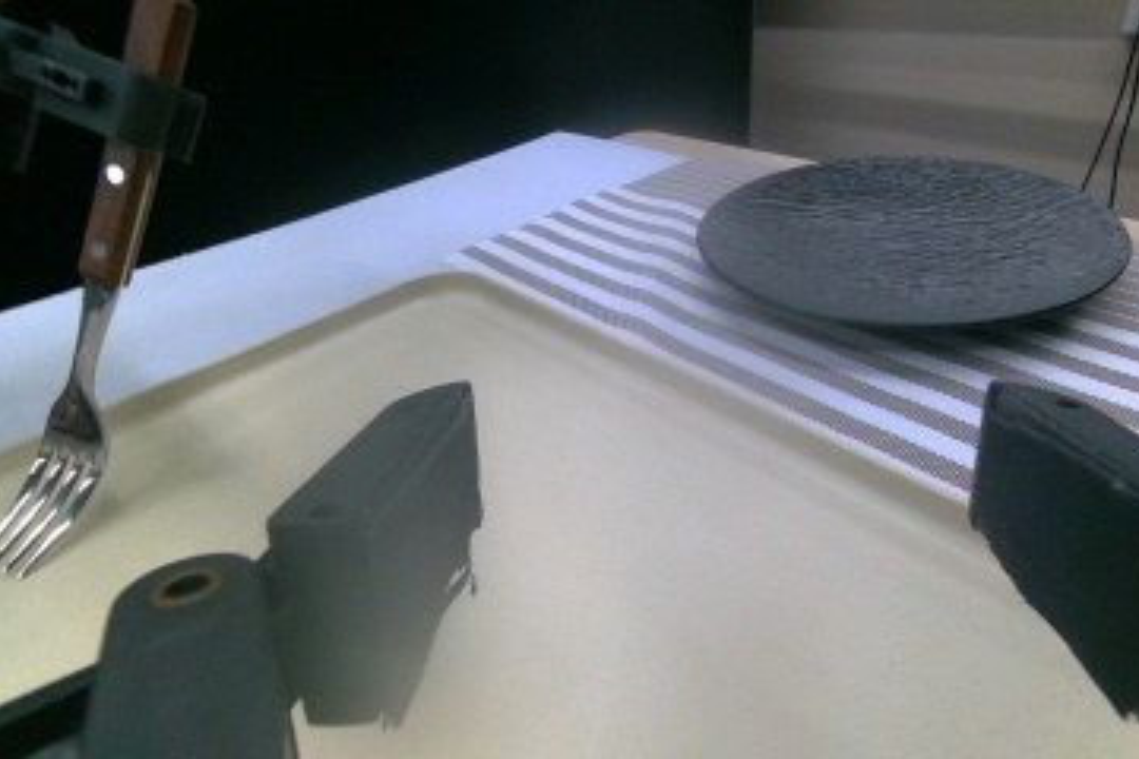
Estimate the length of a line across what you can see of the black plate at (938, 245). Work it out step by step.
Real span ≈ 19.8 cm
Edge pixels: (700, 243), (1127, 243)
Span in pixels = 1127 − 700 = 427 px
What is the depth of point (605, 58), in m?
1.066
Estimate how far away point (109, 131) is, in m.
0.210
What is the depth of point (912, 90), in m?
1.416
